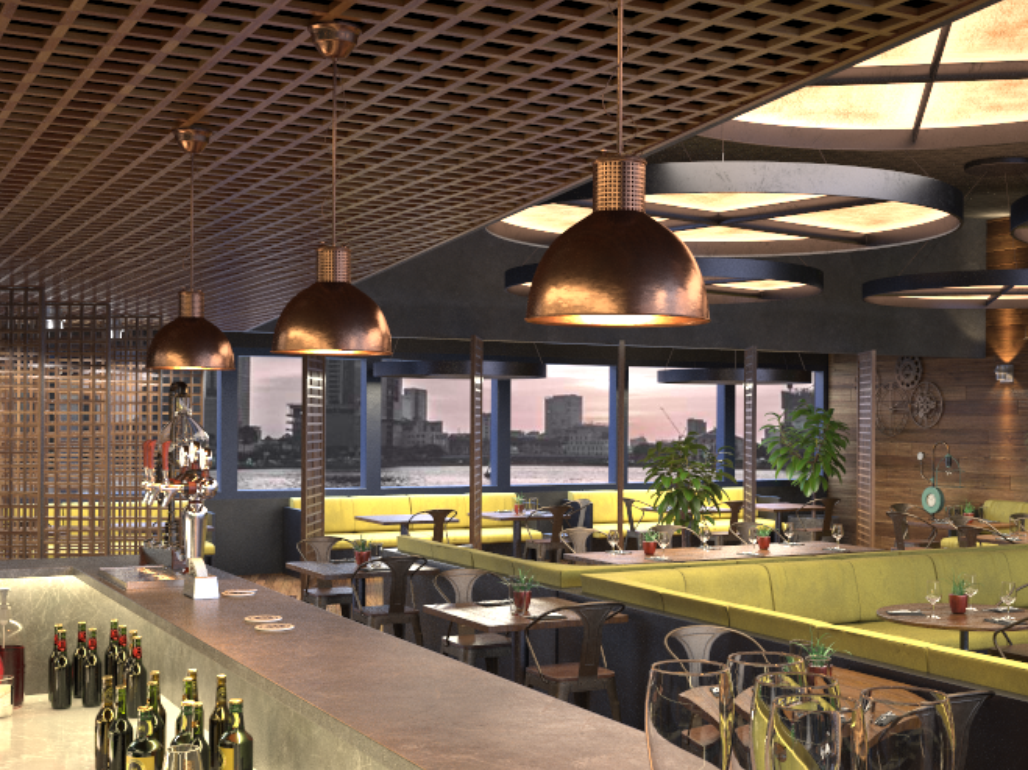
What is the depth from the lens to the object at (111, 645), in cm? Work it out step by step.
Edge pixels: (112, 619), (110, 676)
Actual span parallel to the image plane ≈ 19.6 cm
Span in the image = sqrt((112 - 110)^2 + (676 - 619)^2) = 57 px
Focal length ≈ 1380 px
Distance = focal length * actual span / span in the image = 1380 * 19.6 / 57 = 474.5 cm
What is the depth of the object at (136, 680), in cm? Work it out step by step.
Edge pixels: (137, 633), (136, 716)
Actual span parallel to the image plane ≈ 26.4 cm
Span in the image = sqrt((137 - 136)^2 + (716 - 633)^2) = 83 px
Distance = focal length * actual span / span in the image = 1380 * 26.4 / 83 = 438.9 cm
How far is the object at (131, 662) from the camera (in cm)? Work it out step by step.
Edge pixels: (133, 630), (128, 688)
Actual span parallel to the image plane ≈ 19.0 cm
Span in the image = sqrt((133 - 128)^2 + (688 - 630)^2) = 58 px
Distance = focal length * actual span / span in the image = 1380 * 19.0 / 58 = 452.1 cm
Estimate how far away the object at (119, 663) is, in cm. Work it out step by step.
Edge pixels: (118, 625), (117, 687)
Actual span parallel to the image plane ≈ 20.7 cm
Span in the image = sqrt((118 - 117)^2 + (687 - 625)^2) = 62 px
Distance = focal length * actual span / span in the image = 1380 * 20.7 / 62 = 460.7 cm
